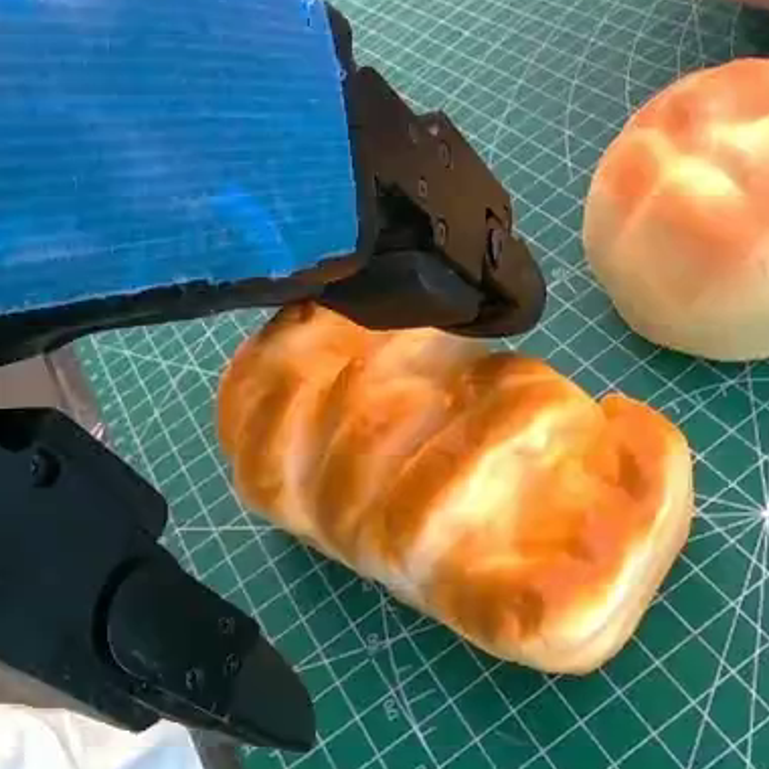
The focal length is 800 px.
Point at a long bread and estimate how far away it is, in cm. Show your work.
Pixel: (460, 482)
Endpoints: (381, 583), (513, 355)
Size in pixels = √((513 - 381)² + (583 - 355)²) = 263 px
True size ≈ 5.1 cm
Distance = focal length · true size / size in pixels = 800 · 5.1 / 263 = 15.5 cm
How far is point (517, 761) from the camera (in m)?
0.159
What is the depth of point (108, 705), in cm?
8.6
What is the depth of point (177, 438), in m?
0.254
